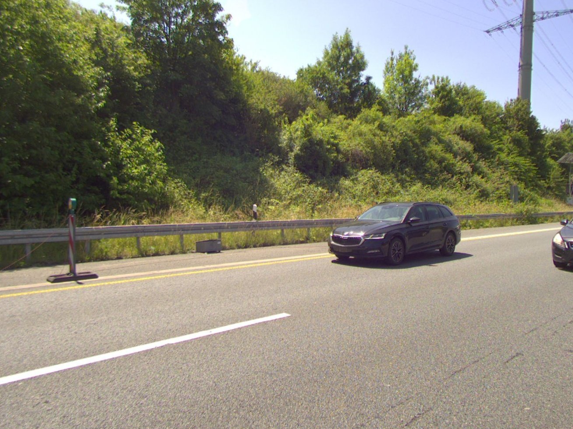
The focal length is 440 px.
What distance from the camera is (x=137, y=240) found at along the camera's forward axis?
12.1 m

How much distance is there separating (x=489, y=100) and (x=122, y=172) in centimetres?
5038

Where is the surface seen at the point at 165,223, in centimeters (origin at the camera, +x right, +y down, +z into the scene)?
(-356, 25, 1284)

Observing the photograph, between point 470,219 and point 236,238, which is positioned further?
point 470,219

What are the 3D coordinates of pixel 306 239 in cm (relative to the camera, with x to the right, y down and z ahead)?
(73, 86, 1599)

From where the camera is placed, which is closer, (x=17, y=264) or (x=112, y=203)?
(x=17, y=264)

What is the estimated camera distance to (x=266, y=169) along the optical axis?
72.4ft

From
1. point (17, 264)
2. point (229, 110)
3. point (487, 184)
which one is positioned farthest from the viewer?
point (487, 184)

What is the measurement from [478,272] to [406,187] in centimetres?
2006

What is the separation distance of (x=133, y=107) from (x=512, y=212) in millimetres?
24744

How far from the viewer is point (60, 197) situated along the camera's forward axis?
1304cm

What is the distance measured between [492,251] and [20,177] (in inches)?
528

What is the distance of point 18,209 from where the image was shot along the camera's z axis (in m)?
12.2

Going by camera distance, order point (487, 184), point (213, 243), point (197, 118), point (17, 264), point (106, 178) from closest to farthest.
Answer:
point (17, 264), point (213, 243), point (106, 178), point (197, 118), point (487, 184)

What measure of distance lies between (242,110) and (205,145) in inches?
114

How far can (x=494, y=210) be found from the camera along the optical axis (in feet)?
95.1

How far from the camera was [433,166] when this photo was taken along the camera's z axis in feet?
106

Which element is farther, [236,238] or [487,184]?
[487,184]

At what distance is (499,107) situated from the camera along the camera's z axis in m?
53.8

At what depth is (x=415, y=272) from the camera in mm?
8965

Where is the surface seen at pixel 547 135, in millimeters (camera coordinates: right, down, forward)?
(36096, -10467, 59640)

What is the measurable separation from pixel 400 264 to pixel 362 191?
560 inches

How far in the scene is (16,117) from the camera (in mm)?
14424
